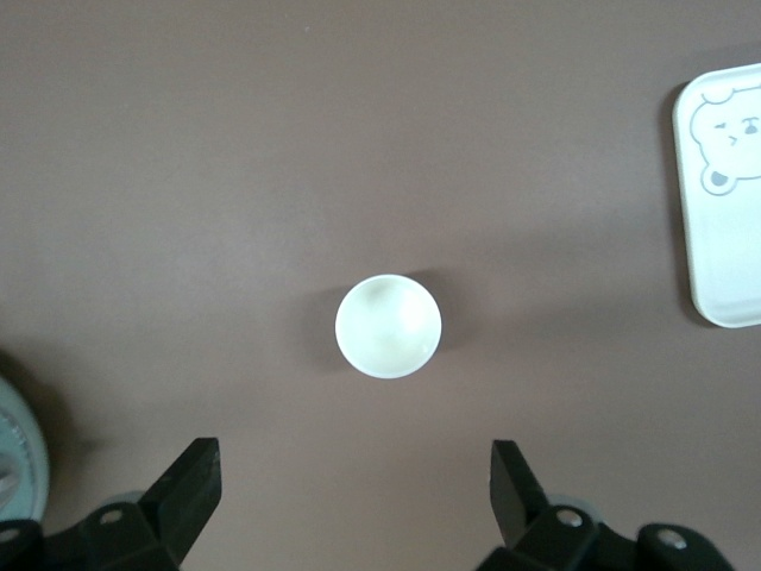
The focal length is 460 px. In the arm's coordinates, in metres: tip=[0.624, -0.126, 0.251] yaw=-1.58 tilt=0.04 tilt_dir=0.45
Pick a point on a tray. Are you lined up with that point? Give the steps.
Tray: at (717, 110)
Spot straight below the gripper: (376, 359)
Error right in the image ≈ 0.299 m
Error up in the image ≈ 0.201 m
Image right, in the arm's axes = (cos(yaw), sin(yaw)) = (cos(-1.58), sin(-1.58)) = (-0.009, -1.000)
Image up, in the arm's axes = (-sin(yaw), cos(yaw)) = (1.000, -0.009)
Move = error right × image right + error up × image up = 0.299 × (-0.009, -1.000) + 0.201 × (1.000, -0.009) = (0.198, -0.301) m
New position = tip + move = (0.624, -0.126) + (0.198, -0.301) = (0.822, -0.427) m
Distance to move = √(0.198² + (-0.301)²) = 0.360 m
Lined up (within 0.02 m)? 0.360 ≥ 0.02, so no
